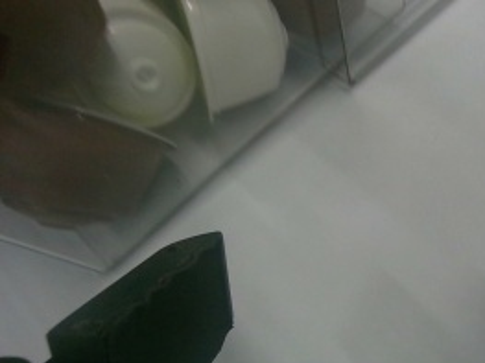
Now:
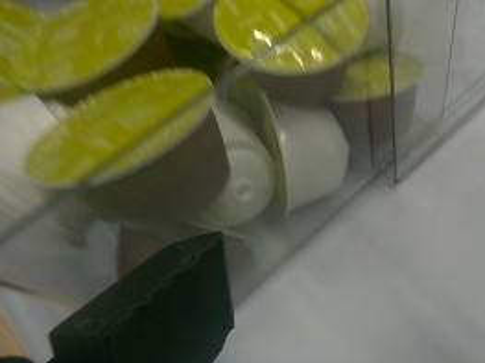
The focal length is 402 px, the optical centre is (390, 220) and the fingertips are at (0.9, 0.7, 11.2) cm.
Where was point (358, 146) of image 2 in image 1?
[299, 39]
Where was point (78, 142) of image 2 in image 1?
out of view
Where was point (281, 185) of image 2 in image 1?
[199, 78]
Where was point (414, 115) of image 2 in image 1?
[365, 5]
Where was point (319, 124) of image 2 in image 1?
[247, 3]
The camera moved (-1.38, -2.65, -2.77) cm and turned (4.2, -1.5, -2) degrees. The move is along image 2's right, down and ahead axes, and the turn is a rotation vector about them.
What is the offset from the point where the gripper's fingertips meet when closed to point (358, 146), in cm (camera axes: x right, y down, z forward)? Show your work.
Same point in image 1: (299, 39)
Lens distortion: small
Corrected for the turn = (299, 39) rotated by (-4.2, 1.5, 2) degrees = (318, 71)
Disparity in y = 71 - 146 = -75 px
Pixels from centre = 71 - 220 = -149 px
Depth = (focal length × move down - pixels from centre × move ahead) / disparity = (402 × (-2.65) - (-149) × (-2.77)) / (-75) = (-1065.3 - 412.73) / (-75) = -1478.03 / (-75) = 19.7 cm
Right of the camera = (x - centre x) × depth / focal length = (358 - 390) × 19.7 / 402 = -1.6 cm
Down from the camera = (y - centre y) × depth / focal length = (146 - 220) × 19.7 / 402 = -3.6 cm
From the fingertips = (right, down, depth) - fingertips = (-1.6, -3.6, 19.7) - (0.9, 0.7, 11.2) = (-2.5, -4.3, 8.5) cm
Is that point where the fingertips would close? no
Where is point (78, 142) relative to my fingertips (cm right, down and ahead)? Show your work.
Same point in image 1: out of view, so can't triangulate
Estimated depth ≈ 10.6 cm
Right of the camera = (x - centre x) × depth / focal length = (78 - 390) × 10.6 / 402 = -8.2 cm
Down from the camera = (y - centre y) × depth / focal length = (142 - 220) × 10.6 / 402 = -2.1 cm
From the fingertips = (right, down, depth) - fingertips = (-8.2, -2.1, 10.6) - (0.9, 0.7, 11.2) = (-9.1, -2.8, -0.6) cm
Is that point where the fingertips would close? no
